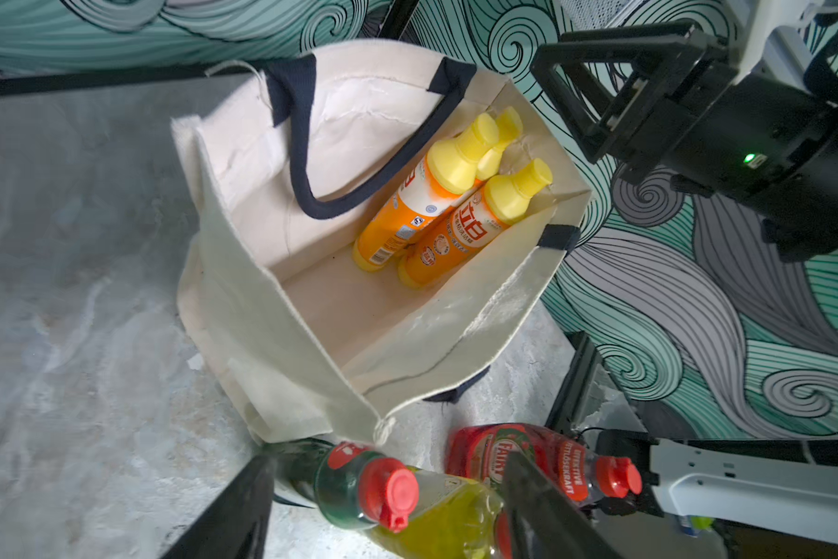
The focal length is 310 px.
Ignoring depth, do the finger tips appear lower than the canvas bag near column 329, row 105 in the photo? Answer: Yes.
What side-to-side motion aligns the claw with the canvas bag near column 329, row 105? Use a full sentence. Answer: The left-right offset of the canvas bag with respect to the end effector is 40 millimeters left.
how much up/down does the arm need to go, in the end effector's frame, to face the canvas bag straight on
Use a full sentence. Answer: The vertical component of the canvas bag's offset from the gripper axis, in the wrist image, is 94 millimeters up.
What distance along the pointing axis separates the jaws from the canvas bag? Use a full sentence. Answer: Counting only the direction the gripper points, the canvas bag is ahead of the jaw tips by 185 millimeters.
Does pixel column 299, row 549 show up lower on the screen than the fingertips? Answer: Yes.
